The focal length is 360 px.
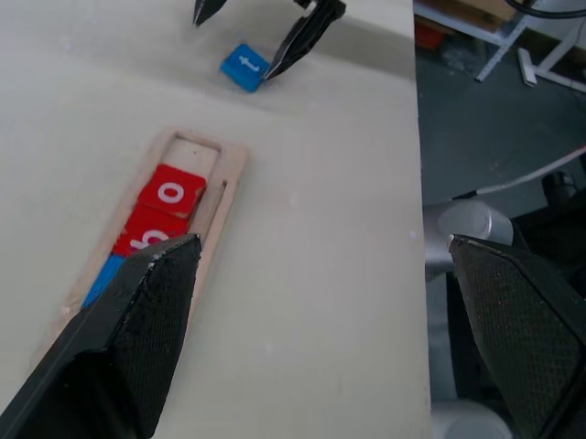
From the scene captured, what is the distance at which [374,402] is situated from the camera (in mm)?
186

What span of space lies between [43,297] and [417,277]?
0.676 ft

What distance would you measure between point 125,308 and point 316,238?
167 mm

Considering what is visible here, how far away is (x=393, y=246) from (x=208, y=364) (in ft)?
0.440

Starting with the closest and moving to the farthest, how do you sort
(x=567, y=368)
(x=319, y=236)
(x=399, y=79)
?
(x=567, y=368) < (x=319, y=236) < (x=399, y=79)

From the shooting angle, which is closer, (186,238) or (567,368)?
(567,368)

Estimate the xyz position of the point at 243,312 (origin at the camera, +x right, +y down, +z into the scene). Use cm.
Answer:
(-2.7, 4.9, 19.1)

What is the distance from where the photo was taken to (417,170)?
0.275 m

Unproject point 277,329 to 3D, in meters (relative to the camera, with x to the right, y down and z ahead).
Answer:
(-0.008, 0.058, 0.192)

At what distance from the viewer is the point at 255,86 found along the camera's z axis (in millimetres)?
265

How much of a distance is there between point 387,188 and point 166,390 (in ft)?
0.705

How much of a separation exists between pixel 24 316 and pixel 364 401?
16.9 cm

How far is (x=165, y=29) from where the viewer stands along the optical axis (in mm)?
270

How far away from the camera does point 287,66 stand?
271 millimetres

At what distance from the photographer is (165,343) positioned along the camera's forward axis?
2.96 inches

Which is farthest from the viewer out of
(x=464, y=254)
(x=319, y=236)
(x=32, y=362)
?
(x=319, y=236)

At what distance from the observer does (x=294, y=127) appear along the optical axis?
263 millimetres

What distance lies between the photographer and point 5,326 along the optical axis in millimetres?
159

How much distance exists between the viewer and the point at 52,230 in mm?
183

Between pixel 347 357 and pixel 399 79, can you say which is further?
pixel 399 79

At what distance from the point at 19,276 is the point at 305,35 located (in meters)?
0.232

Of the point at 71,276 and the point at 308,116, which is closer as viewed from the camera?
the point at 71,276

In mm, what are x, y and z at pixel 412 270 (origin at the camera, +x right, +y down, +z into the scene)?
(76, 32, 232)
